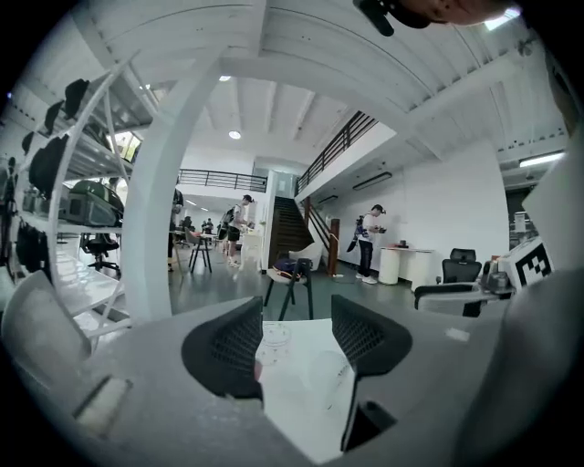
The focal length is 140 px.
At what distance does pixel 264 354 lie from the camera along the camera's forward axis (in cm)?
25.7

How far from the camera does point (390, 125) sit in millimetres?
1301

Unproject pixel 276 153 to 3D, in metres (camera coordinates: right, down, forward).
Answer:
(-0.951, -3.892, 6.576)

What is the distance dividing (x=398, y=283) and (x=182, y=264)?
174.57 inches

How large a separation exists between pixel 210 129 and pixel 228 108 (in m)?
1.851

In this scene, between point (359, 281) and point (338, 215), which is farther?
point (338, 215)

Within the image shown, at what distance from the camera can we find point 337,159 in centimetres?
297.6

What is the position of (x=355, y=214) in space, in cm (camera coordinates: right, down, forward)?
(192.2, -43.6, 410.9)

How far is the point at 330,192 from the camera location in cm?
480.2

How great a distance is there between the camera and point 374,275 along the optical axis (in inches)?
113.67

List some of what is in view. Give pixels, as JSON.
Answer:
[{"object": "fan", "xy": [326, 374]}]

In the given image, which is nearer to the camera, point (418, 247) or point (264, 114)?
point (418, 247)

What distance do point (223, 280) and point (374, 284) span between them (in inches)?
106.37

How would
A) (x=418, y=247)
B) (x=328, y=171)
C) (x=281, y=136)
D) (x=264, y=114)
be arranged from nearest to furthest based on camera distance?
(x=418, y=247) → (x=328, y=171) → (x=264, y=114) → (x=281, y=136)

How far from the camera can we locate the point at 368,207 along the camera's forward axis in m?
3.585

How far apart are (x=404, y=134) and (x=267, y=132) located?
6.779m

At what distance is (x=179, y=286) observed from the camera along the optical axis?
1406 millimetres

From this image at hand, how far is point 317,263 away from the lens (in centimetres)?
122.4
